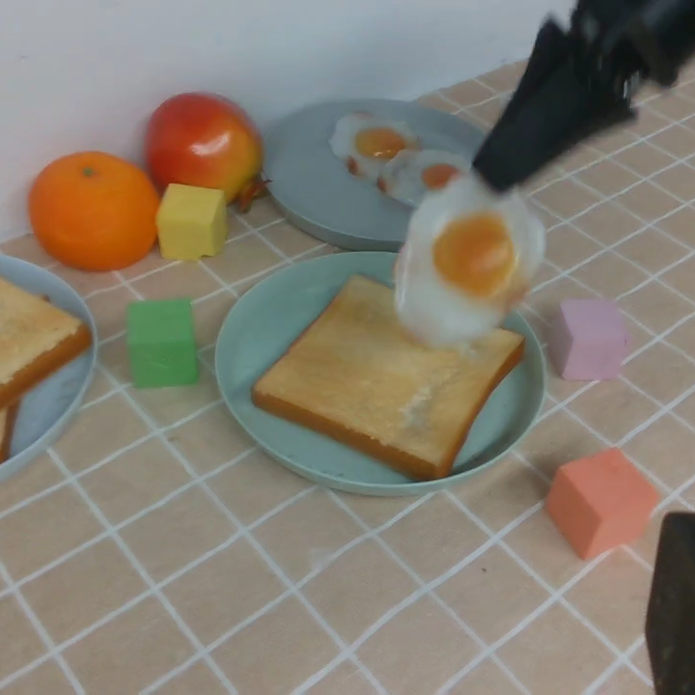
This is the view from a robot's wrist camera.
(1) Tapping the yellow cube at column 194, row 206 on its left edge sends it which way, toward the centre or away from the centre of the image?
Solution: Toward the centre
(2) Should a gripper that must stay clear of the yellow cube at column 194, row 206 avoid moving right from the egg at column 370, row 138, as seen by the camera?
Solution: No
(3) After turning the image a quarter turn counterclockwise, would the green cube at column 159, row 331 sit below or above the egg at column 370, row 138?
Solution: Below
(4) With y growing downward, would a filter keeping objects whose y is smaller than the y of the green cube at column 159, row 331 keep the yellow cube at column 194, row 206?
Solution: Yes
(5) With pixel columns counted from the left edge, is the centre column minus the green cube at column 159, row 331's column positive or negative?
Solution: Positive
